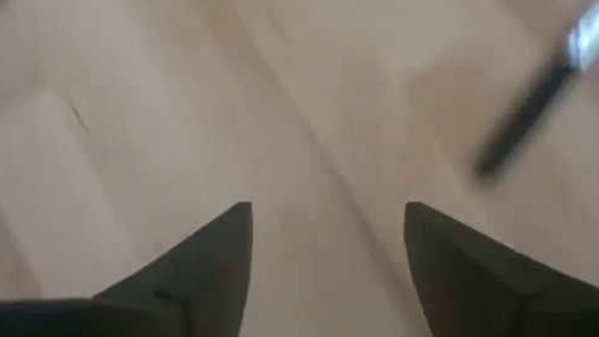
the spot at pixel (255, 98) distance from viewpoint: 18 centimetres
depth of the brush @ (568, 64): 19 centimetres
the spot at pixel (255, 98)–the brush @ (568, 64) distance: 15 centimetres
depth of the spot at pixel (263, 80): 18 centimetres
camera depth of the spot at pixel (565, 108): 18 centimetres
